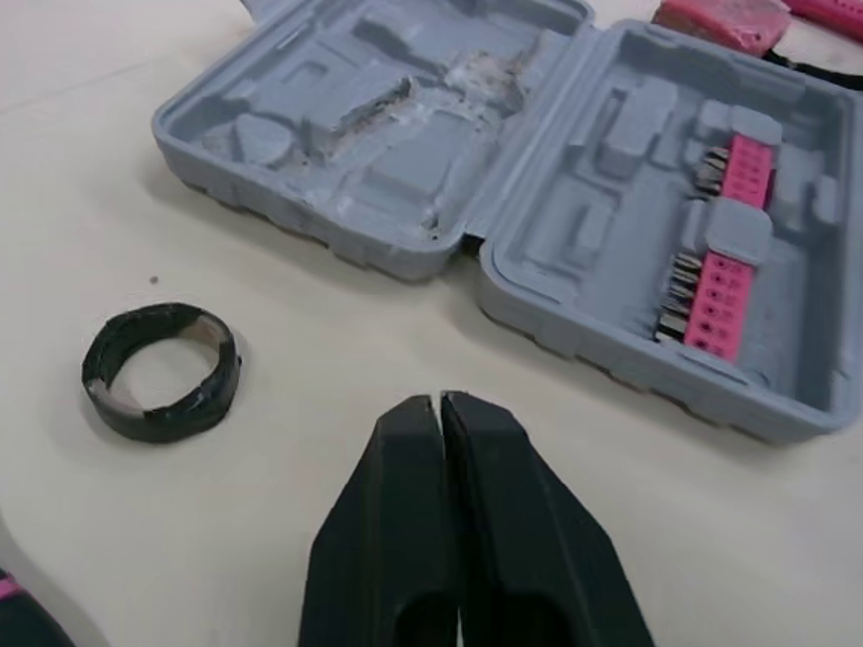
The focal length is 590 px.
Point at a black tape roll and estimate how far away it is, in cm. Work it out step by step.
Pixel: (201, 408)
Edge pixels: (89, 398), (234, 347)
Apparent span = sqrt((234 - 89)^2 + (398 - 347)^2) = 154 px
True span ≈ 4.2 cm
Distance from the camera = focal length * true span / apparent span = 590 * 4.2 / 154 = 16.1 cm
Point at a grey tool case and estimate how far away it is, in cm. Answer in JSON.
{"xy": [392, 129], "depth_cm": 25.0}
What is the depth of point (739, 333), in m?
0.18
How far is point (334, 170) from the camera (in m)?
0.23
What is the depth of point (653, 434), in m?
0.17
